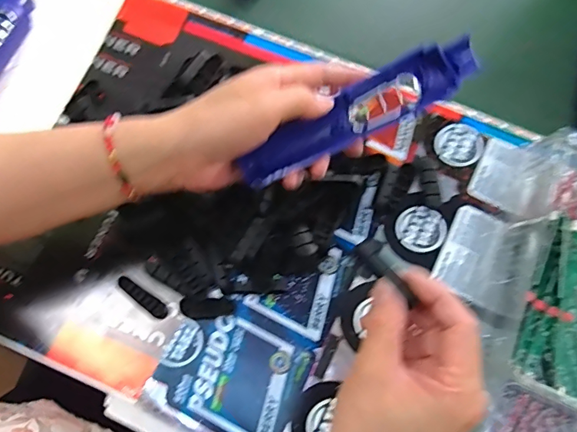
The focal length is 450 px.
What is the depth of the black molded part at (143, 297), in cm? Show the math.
Edge pixels: (118, 278), (166, 316)
Actual size ≈ 5.2 cm
Size in the image = √((166 − 118)² + (316 − 278)²) = 61 px
Distance = focal length × actual size / size in the image = 450 × 5.2 / 61 = 38.4 cm
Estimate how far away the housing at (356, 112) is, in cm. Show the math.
Edge pixels: (242, 180), (472, 50)
Actual size ≈ 18.5 cm
Size in the image = √((472 − 242)² + (180 − 50)²) = 264 px
Distance = focal length × actual size / size in the image = 450 × 18.5 / 264 = 31.5 cm
